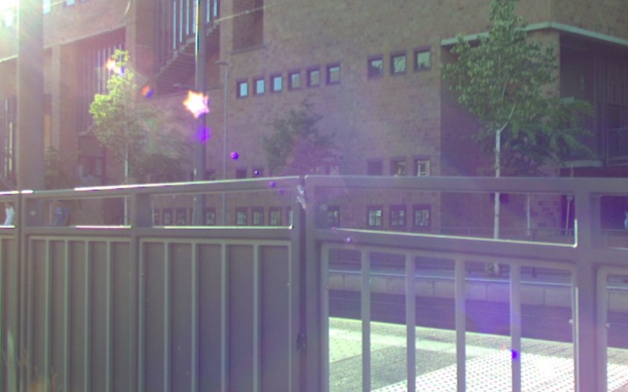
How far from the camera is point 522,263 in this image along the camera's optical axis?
15158 mm

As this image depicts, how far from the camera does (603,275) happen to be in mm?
14108

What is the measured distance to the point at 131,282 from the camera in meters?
16.7

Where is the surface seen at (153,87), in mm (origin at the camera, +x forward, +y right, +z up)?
(45242, -9670, 6354)

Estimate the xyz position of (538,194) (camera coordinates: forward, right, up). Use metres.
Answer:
(25.10, 7.47, 0.06)

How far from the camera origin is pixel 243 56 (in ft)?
125

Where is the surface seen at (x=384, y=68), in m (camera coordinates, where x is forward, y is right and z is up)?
(32.37, 3.01, 5.35)

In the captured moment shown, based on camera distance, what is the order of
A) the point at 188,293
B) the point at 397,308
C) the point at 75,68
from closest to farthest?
the point at 397,308 → the point at 188,293 → the point at 75,68

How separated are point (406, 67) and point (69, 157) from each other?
22588mm

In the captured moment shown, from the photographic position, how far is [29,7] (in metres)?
3.14

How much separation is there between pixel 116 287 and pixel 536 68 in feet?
31.5

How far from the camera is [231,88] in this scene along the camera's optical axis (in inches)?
1527

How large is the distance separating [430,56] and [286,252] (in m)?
14.7

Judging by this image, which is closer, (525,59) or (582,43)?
(525,59)

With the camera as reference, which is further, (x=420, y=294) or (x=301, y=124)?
(x=301, y=124)

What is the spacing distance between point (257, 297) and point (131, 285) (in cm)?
444

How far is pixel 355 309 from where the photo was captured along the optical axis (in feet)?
38.8

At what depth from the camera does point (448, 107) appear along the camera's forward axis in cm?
3101

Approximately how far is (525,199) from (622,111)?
7.55 meters

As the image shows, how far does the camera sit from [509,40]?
14153mm

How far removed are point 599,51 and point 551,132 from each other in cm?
968

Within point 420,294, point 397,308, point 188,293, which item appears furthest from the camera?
point 188,293
